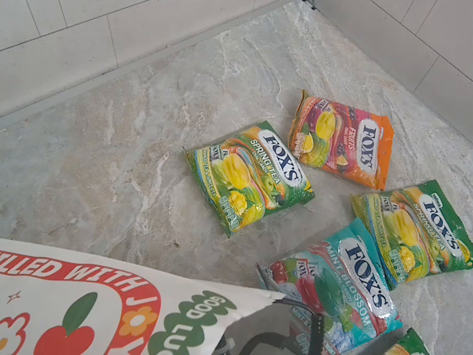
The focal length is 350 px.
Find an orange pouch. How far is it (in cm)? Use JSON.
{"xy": [341, 138], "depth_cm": 53.3}
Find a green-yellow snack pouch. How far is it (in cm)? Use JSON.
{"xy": [250, 177], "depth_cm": 46.5}
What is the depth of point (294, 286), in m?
0.401
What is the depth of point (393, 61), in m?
0.735
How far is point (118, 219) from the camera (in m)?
0.441
